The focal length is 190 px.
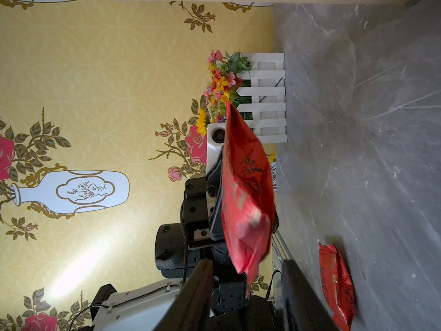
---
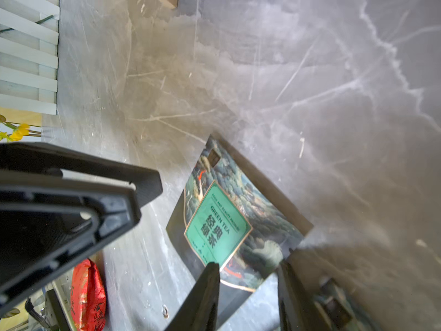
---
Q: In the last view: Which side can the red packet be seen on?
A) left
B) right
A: A) left
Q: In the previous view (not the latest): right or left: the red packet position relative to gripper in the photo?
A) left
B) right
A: B) right
